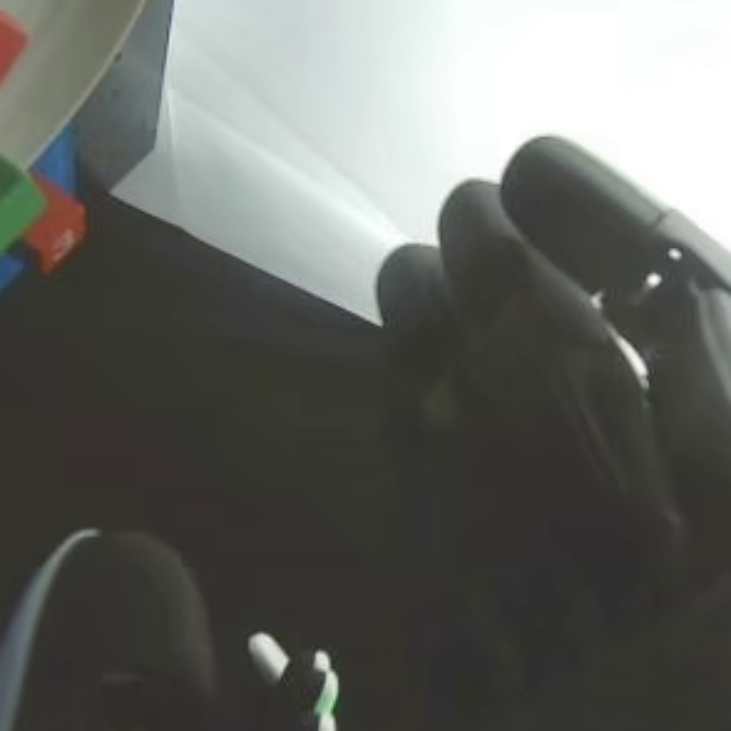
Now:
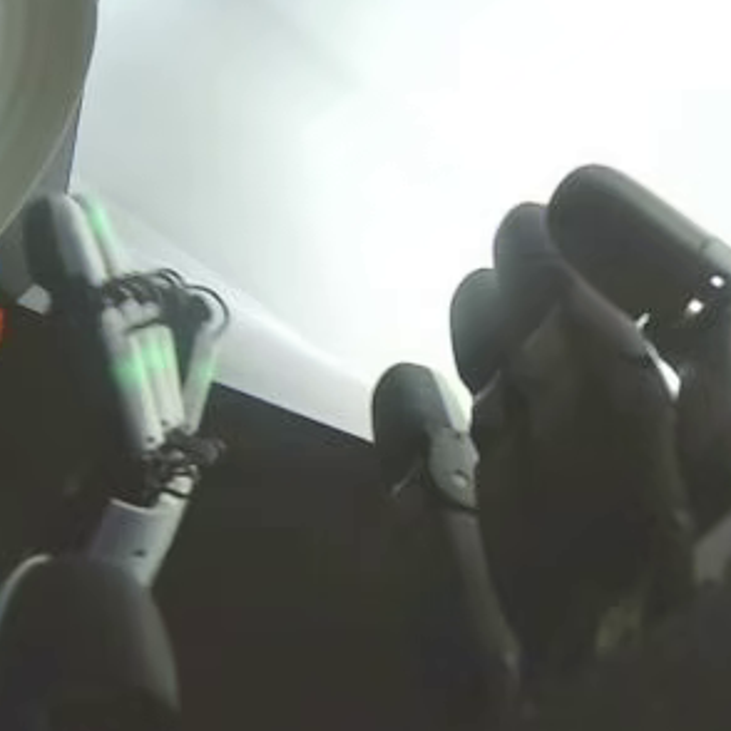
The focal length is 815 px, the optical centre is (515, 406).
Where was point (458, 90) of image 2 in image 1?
out of view
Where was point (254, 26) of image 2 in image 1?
out of view
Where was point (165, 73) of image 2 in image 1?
out of view
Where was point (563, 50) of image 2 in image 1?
out of view
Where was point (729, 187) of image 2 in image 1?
out of view
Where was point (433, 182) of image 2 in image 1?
[601, 68]
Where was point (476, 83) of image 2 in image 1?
out of view
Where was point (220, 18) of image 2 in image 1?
out of view
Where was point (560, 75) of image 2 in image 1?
out of view
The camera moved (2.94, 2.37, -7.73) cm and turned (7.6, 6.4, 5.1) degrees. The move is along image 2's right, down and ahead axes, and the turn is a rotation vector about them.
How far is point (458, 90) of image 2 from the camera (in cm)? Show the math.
Same point in image 1: out of view, so can't triangulate
Depth ≈ 39.0 cm
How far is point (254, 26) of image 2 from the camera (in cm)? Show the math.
Same point in image 1: out of view, so can't triangulate
Depth ≈ 38.4 cm
